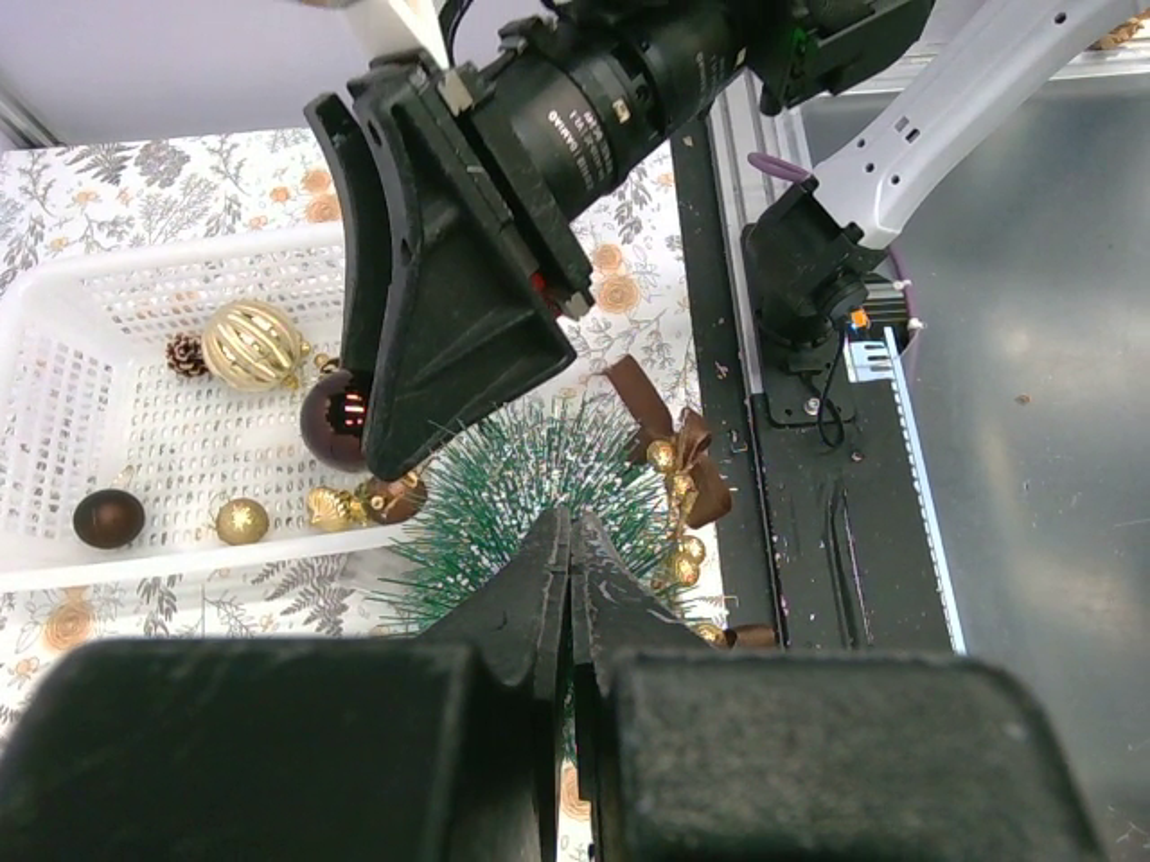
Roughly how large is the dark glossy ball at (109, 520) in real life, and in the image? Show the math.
True size ~ 4.6 cm
Endpoints: (109, 489), (109, 548)
Size in the image = 548 - 489 = 59 px
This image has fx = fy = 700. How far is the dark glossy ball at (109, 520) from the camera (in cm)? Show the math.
Distance = focal length * true size / size in the image = 700 * 4.6 / 59 = 54.6 cm
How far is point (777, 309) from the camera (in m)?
0.566
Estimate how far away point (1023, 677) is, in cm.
3.3
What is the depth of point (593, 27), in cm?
23.4
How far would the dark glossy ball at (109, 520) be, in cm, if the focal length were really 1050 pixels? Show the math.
Distance = focal length * true size / size in the image = 1050 * 4.6 / 59 = 81.9 cm
